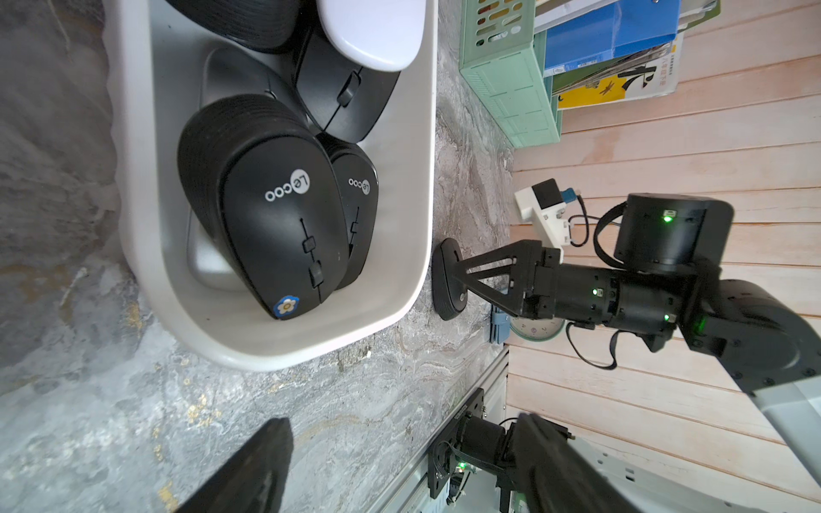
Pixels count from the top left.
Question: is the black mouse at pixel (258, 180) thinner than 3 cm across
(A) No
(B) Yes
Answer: A

